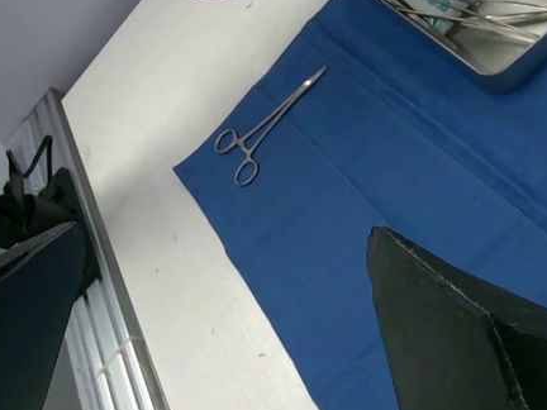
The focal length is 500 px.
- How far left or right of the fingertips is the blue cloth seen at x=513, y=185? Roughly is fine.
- Right by 19 centimetres.
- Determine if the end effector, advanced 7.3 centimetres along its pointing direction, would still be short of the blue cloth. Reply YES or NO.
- YES.
